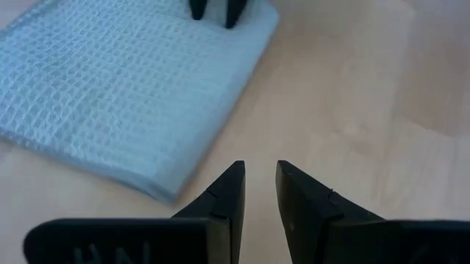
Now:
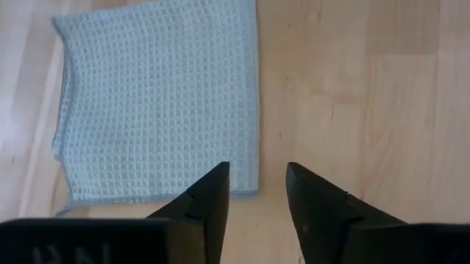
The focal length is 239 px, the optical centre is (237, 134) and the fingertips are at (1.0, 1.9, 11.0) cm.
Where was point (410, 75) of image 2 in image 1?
[429, 147]
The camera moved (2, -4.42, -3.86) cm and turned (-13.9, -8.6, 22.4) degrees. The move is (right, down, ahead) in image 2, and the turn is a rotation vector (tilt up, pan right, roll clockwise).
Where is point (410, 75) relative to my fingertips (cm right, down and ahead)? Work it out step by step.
Same point in image 1: (429, 147)
Lens distortion: small
Corrected for the turn = (429, 147) rotated by (13.9, 8.6, -22.4) degrees = (486, -12)
Parallax in y = -12 − 75 = -87 px
Pixels from centre = -12 − 134 = -146 px
Depth = (focal length × move down − pixels from centre × move ahead) / parallax = (239 × (-4.42) − (-146) × (-3.86)) / (-87) = (-1056.38 − 563.56) / (-87) = -1619.94 / (-87) = 18.6 cm
Right of the camera ≈ 13.7 cm
Down from the camera ≈ -4.6 cm
From the fingertips = (right, down, depth) − fingertips = (13.7, -4.6, 18.6) − (1.0, 1.9, 11.0) = (12.7, -6.5, 7.6) cm
Would closing now pinch that exact spot? no
